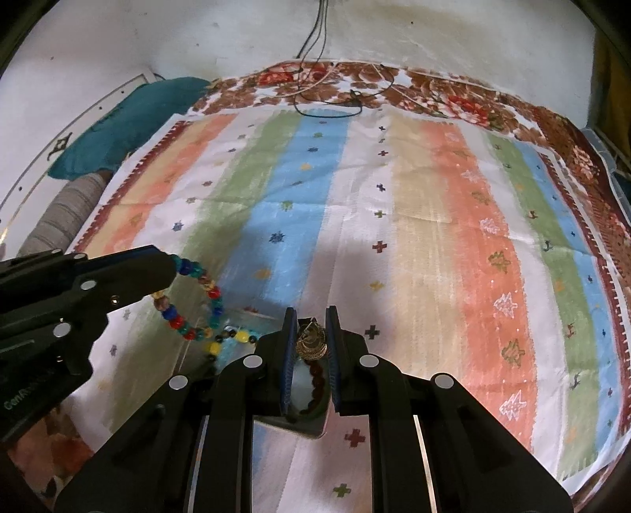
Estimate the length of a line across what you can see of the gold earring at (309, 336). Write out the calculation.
True span: about 2.2 cm
Endpoints: (307, 319), (313, 361)
Span in pixels = sqrt((313 - 307)^2 + (361 - 319)^2) = 42 px
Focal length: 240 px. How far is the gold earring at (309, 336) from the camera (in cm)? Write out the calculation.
Distance from the camera = focal length * true span / span in pixels = 240 * 2.2 / 42 = 12.6 cm
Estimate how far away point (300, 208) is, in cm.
36.0
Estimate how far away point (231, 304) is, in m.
0.281
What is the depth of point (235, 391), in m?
0.062
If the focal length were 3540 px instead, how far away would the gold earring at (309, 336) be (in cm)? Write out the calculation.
Distance from the camera = focal length * true span / span in pixels = 3540 * 2.2 / 42 = 185.4 cm
